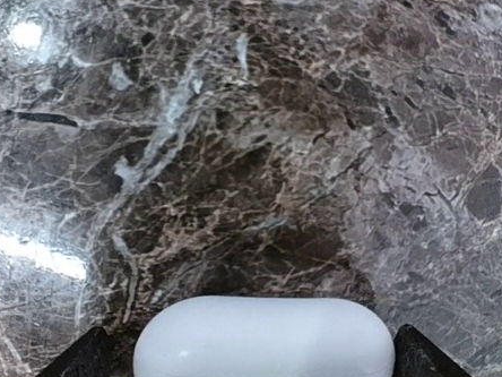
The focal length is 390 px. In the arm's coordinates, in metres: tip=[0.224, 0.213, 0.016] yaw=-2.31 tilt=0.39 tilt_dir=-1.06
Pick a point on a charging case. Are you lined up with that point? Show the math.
Charging case: pixel (218, 359)
Spot straight below the gripper: (250, 350)
Offset right in the image: about -0.009 m
Offset up in the image: about 0.009 m (measured parallel to the ground, though from here the point appears below the landing spot)
Image right, in the arm's axes = (cos(yaw), sin(yaw)) = (cos(-2.31), sin(-2.31)) = (-0.674, -0.739)
Image up, in the arm's axes = (-sin(yaw), cos(yaw)) = (0.739, -0.674)
Move = offset right * image right + offset up * image up = -0.009 * (-0.674, -0.739) + 0.009 * (0.739, -0.674) = (0.013, 0.001) m
Target = tip + move = (0.224, 0.213) + (0.013, 0.001) = (0.237, 0.214) m
Length of the move = sqrt(0.013^2 + 0.001^2) = 0.013 m
Lined up (within 0.02 m)? 0.013 < 0.02, so yes
